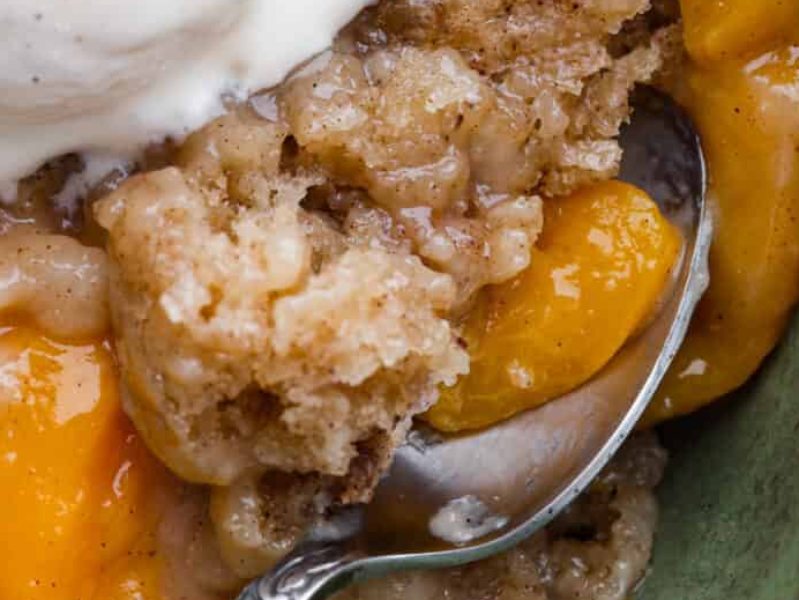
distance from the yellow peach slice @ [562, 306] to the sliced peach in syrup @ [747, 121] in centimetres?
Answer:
2.9
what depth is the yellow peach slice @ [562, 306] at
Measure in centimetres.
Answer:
33.1
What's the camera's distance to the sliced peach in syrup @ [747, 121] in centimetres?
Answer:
33.8
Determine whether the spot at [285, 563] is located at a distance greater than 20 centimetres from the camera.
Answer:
Yes.
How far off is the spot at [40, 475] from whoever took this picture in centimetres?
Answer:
32.2
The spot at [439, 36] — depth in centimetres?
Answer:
33.7
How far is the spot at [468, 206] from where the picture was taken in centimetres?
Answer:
33.3
